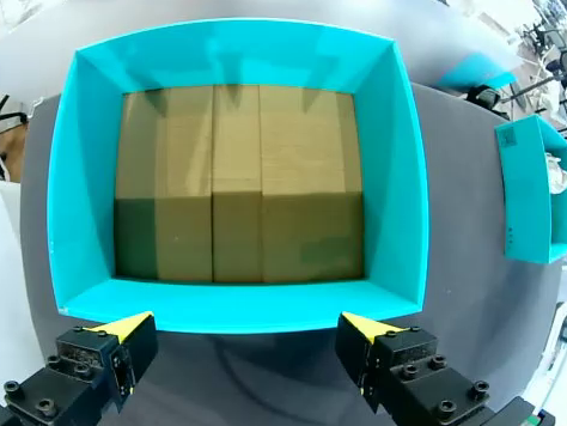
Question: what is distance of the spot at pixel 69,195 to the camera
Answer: 7.8 inches

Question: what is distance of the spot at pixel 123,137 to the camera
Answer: 12.0 inches

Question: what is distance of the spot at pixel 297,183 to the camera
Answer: 13.4 inches

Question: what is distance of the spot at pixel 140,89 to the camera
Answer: 11.9 inches

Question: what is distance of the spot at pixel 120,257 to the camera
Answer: 11.8 inches

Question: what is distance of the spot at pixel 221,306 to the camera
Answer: 9.4 inches

